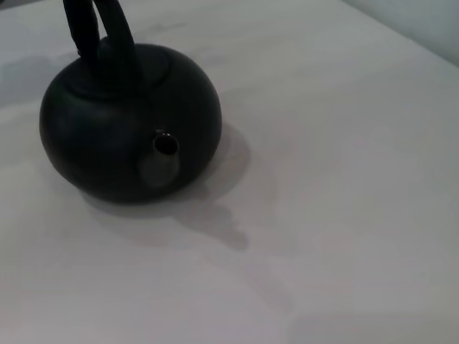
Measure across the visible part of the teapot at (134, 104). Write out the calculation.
Actual size ≈ 12.6 cm
Endpoints: (48, 86), (221, 124)
Size in the image = √((221 - 48)² + (124 - 86)²) = 177 px
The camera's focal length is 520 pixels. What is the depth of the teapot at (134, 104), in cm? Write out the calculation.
Distance from the camera = focal length × actual size / size in the image = 520 × 12.6 / 177 = 37.0 cm
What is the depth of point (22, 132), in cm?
48.6
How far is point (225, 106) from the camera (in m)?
0.49
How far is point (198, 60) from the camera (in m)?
0.56
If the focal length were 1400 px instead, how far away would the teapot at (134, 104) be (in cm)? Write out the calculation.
Distance from the camera = focal length × actual size / size in the image = 1400 × 12.6 / 177 = 99.7 cm
